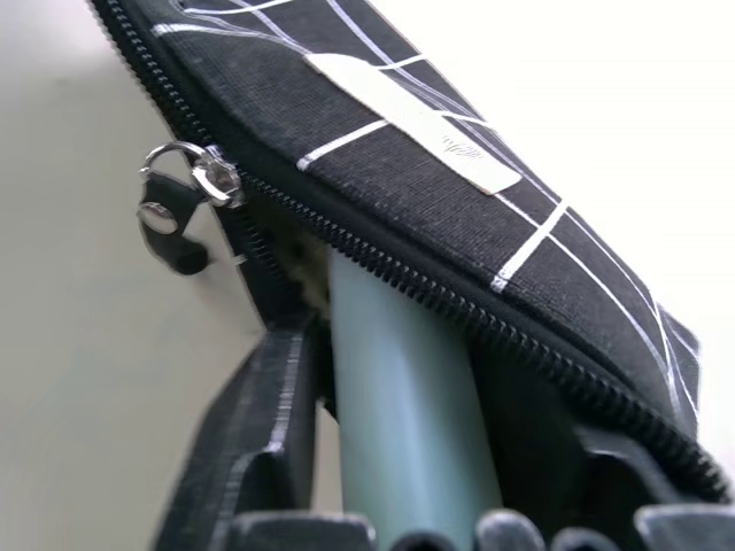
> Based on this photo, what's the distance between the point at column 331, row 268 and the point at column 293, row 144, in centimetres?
2.4 centimetres.
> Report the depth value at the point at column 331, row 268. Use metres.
0.086 metres.
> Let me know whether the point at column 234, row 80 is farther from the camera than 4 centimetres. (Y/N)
Y.
